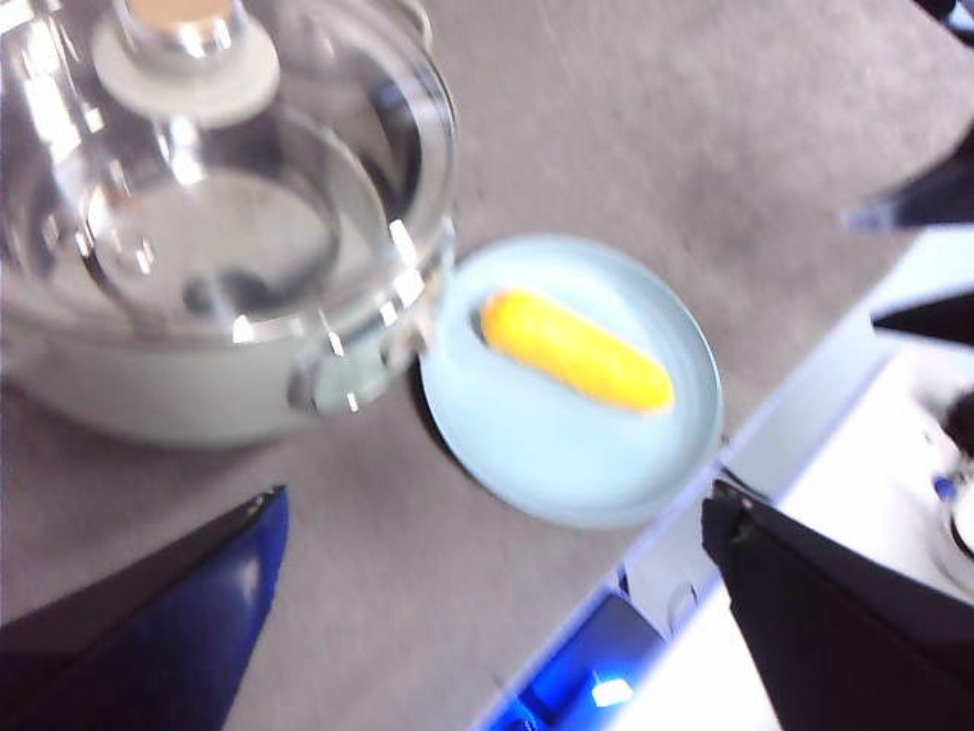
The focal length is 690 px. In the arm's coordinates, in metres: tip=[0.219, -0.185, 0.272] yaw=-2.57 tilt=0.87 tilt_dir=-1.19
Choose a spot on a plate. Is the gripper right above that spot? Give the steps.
Plate: at (572, 460)
Spot straight below the gripper: (386, 653)
Gap right in the picture ≈ 0.106 m
Gap up in the picture ≈ 0.110 m
Picture right, in the arm's axes = (cos(yaw), sin(yaw)) = (cos(-2.57), sin(-2.57)) = (-0.841, -0.541)
Picture up, in the arm's axes = (-sin(yaw), cos(yaw)) = (0.541, -0.841)
Move = gap right · picture right + gap up · picture up = 0.106 · (-0.841, -0.541) + 0.110 · (0.541, -0.841) = (-0.030, -0.150) m
Target = tip + move = (0.219, -0.185) + (-0.030, -0.150) = (0.189, -0.335) m
Distance to move = √((-0.030)² + (-0.150)²) = 0.153 m
Lined up (within 0.02 m)? 0.153 ≥ 0.02, so no
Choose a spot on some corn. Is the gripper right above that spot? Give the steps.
Corn: at (522, 323)
Spot straight below the gripper: (386, 653)
Gap right in the picture ≈ 0.065 m
Gap up in the picture ≈ 0.183 m
Picture right, in the arm's axes = (cos(yaw), sin(yaw)) = (cos(-2.57), sin(-2.57)) = (-0.841, -0.541)
Picture up, in the arm's axes = (-sin(yaw), cos(yaw)) = (0.541, -0.841)
Move = gap right · picture right + gap up · picture up = 0.065 · (-0.841, -0.541) + 0.183 · (0.541, -0.841) = (0.044, -0.189) m
Target = tip + move = (0.219, -0.185) + (0.044, -0.189) = (0.263, -0.374) m
Distance to move = √(0.044² + (-0.189)²) = 0.194 m
Lined up (within 0.02 m)? 0.194 ≥ 0.02, so no
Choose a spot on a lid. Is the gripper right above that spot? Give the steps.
Lid: at (229, 168)
Spot straight below the gripper: (386, 653)
Gap right in the picture ≈ -0.117 m
Gap up in the picture ≈ 0.262 m
Picture right, in the arm's axes = (cos(yaw), sin(yaw)) = (cos(-2.57), sin(-2.57)) = (-0.841, -0.541)
Picture up, in the arm's axes = (-sin(yaw), cos(yaw)) = (0.541, -0.841)
Move = gap right · picture right + gap up · picture up = -0.117 · (-0.841, -0.541) + 0.262 · (0.541, -0.841) = (0.240, -0.157) m
Target = tip + move = (0.219, -0.185) + (0.240, -0.157) = (0.459, -0.342) m
Distance to move = √(0.240² + (-0.157)²) = 0.287 m
Lined up (within 0.02 m)? 0.287 ≥ 0.02, so no
